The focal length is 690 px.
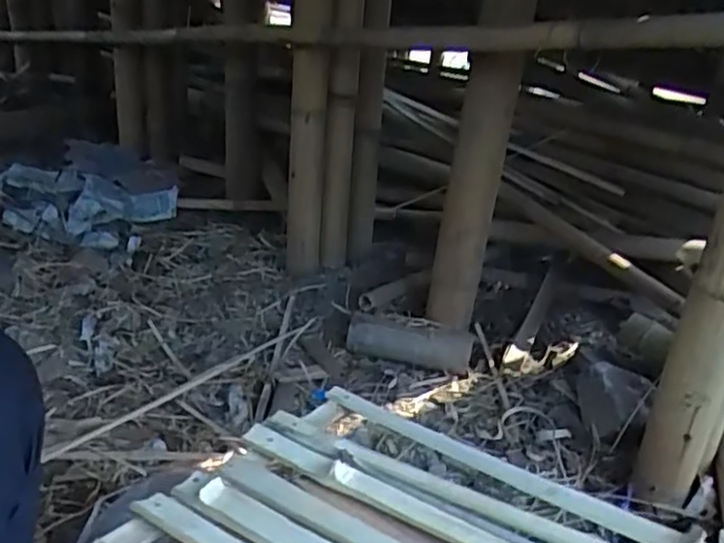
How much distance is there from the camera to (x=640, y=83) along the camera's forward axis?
2569 millimetres

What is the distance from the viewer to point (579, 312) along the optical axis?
1645 mm

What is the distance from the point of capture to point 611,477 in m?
1.178

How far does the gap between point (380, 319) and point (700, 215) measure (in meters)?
0.813

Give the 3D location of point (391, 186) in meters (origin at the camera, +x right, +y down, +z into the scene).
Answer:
(0.091, -0.265, 2.164)

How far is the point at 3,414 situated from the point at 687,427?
94.0cm

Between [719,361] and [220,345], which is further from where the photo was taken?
[220,345]

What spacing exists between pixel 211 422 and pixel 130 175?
3.467 feet

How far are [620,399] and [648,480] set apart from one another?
0.757ft

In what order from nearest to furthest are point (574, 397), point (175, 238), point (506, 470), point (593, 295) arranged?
point (506, 470)
point (574, 397)
point (593, 295)
point (175, 238)

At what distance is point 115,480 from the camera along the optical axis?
103.5 centimetres

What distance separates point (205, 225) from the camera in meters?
1.862

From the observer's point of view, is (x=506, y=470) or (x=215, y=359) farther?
(x=215, y=359)

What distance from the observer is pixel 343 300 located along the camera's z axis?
1.536m

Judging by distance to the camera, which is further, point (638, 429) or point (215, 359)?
point (215, 359)

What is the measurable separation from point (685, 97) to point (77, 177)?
2.135 meters

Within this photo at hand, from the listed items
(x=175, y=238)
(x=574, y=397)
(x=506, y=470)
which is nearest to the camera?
(x=506, y=470)

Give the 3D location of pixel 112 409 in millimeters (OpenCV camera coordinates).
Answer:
(-429, 238, 1192)

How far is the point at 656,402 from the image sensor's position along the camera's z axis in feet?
3.620

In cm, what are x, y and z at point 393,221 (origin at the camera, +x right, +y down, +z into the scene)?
(8.6, -13.4, 185.3)

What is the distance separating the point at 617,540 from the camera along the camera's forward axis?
0.618m

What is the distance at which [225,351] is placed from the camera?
4.624 ft

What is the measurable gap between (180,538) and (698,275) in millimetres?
788
